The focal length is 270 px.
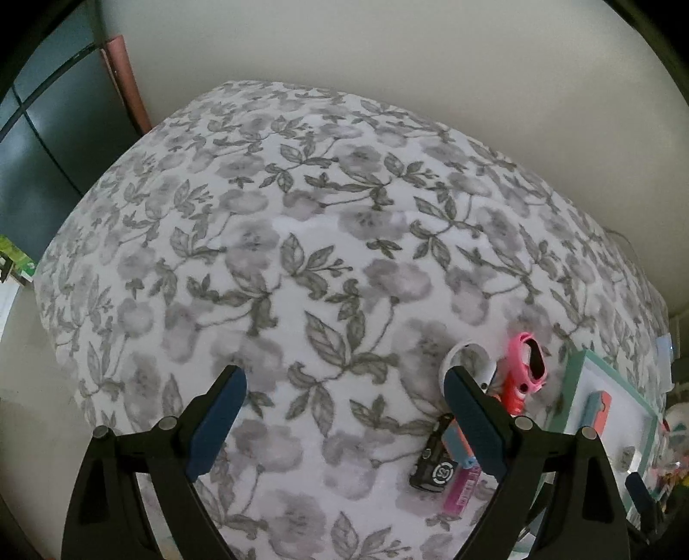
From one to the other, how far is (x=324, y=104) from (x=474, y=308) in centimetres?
43.5

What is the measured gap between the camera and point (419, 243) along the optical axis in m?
0.278

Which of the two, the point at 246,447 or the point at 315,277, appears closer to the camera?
the point at 246,447

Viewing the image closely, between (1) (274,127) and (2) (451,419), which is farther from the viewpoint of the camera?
(1) (274,127)

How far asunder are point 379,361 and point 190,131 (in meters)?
0.530

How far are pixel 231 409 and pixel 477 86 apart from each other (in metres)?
0.536

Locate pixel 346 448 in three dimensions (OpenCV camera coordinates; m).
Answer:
(0.002, 0.130, 0.199)

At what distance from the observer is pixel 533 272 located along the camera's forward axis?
0.267m

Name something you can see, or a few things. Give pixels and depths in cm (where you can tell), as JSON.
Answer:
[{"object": "floral cloth", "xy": [280, 258], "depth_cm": 26.7}, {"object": "pink toy", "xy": [528, 362], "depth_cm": 21.3}, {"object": "white ring", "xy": [465, 357]}, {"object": "dark cabinet", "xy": [43, 142]}, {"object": "magenta tube", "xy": [463, 487], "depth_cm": 17.2}]

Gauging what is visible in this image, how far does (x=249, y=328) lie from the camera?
239 mm

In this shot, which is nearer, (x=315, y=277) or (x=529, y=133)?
(x=315, y=277)

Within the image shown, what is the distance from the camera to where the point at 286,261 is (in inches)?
10.50

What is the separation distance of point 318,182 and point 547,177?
423 millimetres

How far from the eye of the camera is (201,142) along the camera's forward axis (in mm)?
363

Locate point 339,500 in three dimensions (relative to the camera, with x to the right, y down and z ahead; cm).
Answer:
(-0.3, 17.6, 17.9)

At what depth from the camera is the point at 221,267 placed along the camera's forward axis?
263 millimetres

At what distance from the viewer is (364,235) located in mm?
280

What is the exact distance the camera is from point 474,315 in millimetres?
247
